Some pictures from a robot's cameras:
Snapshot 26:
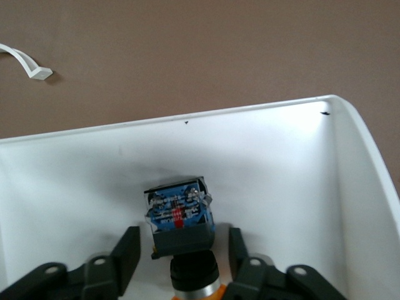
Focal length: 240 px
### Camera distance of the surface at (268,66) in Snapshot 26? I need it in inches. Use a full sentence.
Measured from the camera, the surface at (268,66) in Snapshot 26 is 14.0 inches away.

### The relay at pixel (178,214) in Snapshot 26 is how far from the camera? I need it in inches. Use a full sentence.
The distance from the camera to the relay at pixel (178,214) in Snapshot 26 is 5.8 inches.

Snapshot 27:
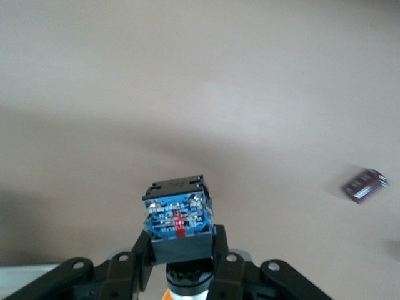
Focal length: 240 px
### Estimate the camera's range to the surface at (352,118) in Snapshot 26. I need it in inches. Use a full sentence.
Seen from the camera, the surface at (352,118) in Snapshot 26 lies at a depth of 5.4 inches.

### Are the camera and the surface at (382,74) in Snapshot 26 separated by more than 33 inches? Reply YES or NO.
NO.

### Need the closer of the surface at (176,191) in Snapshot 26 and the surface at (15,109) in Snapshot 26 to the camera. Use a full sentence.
Between the surface at (176,191) in Snapshot 26 and the surface at (15,109) in Snapshot 26, the lens is nearest to the surface at (176,191) in Snapshot 26.

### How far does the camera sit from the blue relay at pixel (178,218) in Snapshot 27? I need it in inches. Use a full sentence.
The depth of the blue relay at pixel (178,218) in Snapshot 27 is 5.0 inches.

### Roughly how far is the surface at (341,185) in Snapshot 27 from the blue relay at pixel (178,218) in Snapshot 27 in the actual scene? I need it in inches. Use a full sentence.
The direct distance between the surface at (341,185) in Snapshot 27 and the blue relay at pixel (178,218) in Snapshot 27 works out to 13.6 inches.

